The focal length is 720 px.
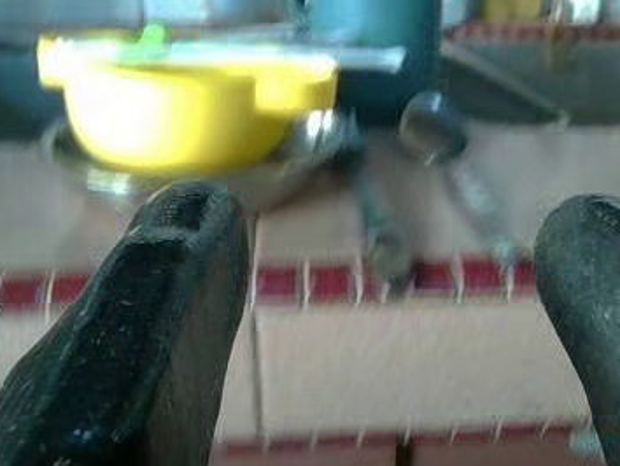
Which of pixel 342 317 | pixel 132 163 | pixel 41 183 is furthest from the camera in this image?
pixel 41 183

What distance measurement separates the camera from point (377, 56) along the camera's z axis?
337 millimetres

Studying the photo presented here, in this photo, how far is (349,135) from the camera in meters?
0.404

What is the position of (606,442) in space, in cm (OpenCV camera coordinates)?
(3.5, 2.5, 8.5)

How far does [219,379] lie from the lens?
0.090m

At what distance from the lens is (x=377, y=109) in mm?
417

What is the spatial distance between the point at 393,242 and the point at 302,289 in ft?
0.149

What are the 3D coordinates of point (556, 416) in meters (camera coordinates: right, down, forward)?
(0.106, 0.078, 0.308)

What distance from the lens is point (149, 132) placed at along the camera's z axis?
299mm

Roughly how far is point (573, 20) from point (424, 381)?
579 mm

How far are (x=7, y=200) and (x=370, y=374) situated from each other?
0.194m

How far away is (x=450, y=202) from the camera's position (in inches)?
13.20

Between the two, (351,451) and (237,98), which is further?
(351,451)

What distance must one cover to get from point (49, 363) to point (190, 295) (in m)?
0.015

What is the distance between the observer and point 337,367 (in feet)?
0.954

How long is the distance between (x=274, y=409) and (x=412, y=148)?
16.8 centimetres

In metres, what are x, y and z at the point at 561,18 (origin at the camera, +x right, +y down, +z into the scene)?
(0.273, -0.233, 0.737)

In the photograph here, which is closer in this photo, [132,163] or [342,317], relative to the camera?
[342,317]

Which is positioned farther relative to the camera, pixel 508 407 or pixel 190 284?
pixel 508 407

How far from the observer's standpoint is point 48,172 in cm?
37.9

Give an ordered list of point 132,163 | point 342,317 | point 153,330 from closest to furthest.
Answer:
point 153,330, point 342,317, point 132,163

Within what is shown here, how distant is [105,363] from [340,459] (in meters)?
0.341

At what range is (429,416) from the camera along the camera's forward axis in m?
0.305
